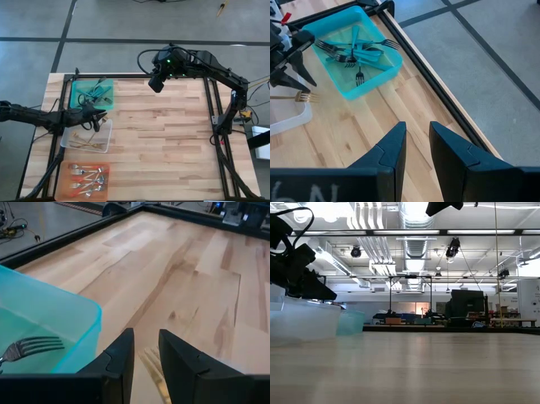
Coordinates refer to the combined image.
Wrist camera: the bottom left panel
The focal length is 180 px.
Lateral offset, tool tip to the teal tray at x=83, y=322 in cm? left 5.8
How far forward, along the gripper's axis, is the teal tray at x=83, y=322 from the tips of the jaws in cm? 7.3
